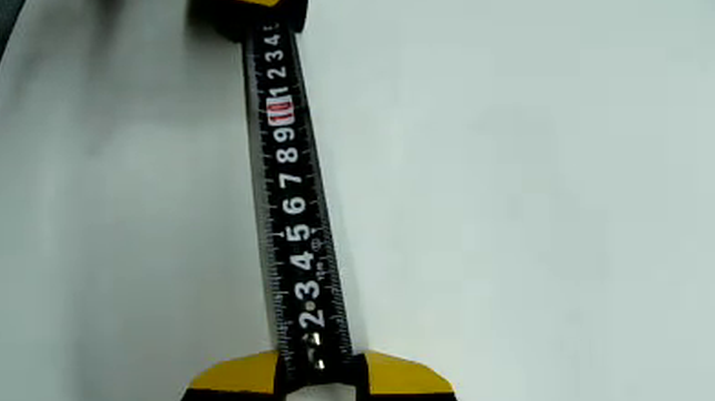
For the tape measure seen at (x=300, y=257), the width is 2.2 cm.
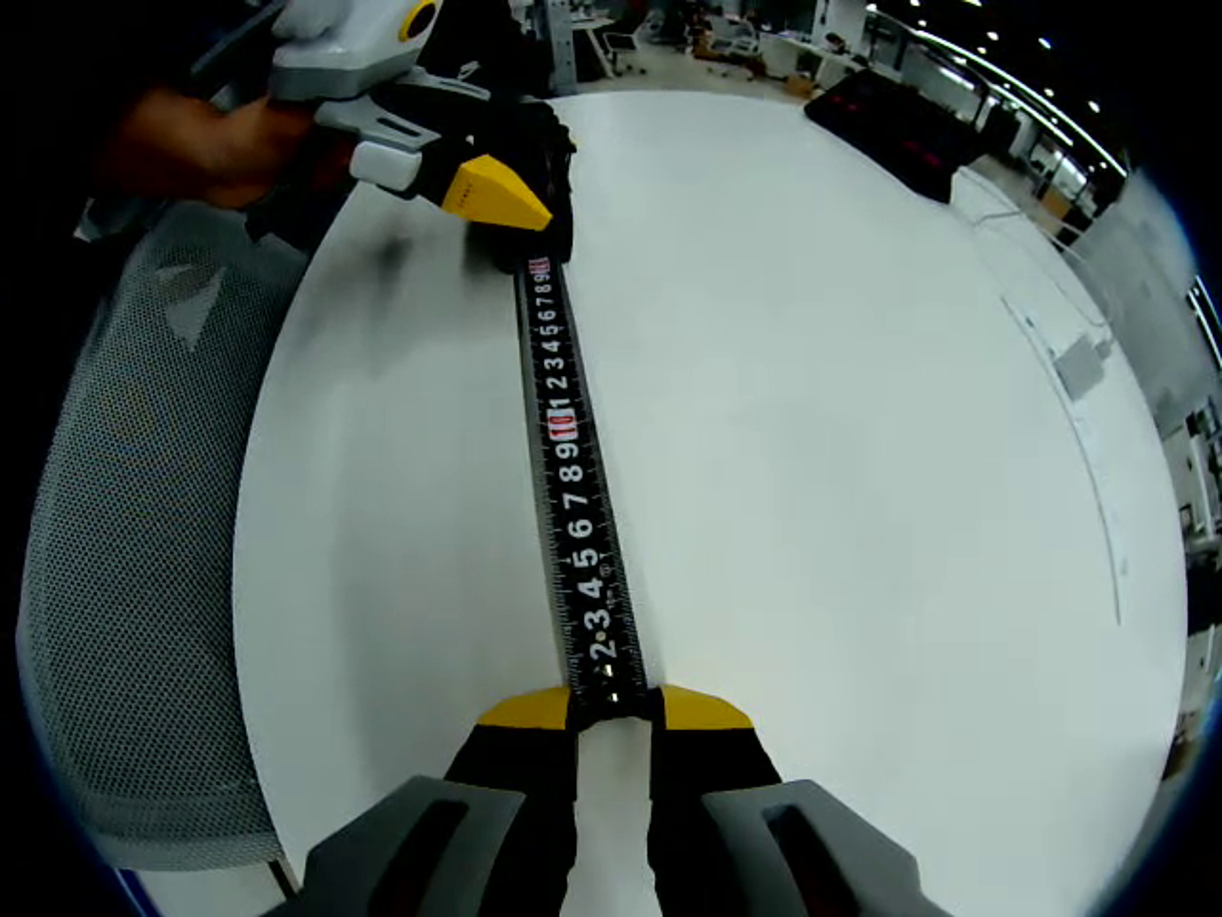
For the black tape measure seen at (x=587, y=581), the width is 2.2 cm.
